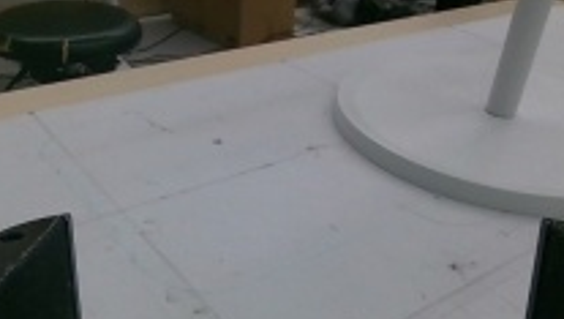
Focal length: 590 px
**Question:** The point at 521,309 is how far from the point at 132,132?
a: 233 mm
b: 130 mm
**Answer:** a

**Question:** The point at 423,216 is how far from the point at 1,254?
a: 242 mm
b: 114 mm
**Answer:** a

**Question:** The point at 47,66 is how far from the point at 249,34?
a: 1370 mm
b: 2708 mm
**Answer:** a

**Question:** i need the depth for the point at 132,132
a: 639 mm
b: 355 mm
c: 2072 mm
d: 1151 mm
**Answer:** b

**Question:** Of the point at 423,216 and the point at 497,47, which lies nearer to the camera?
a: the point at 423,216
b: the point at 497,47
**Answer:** a

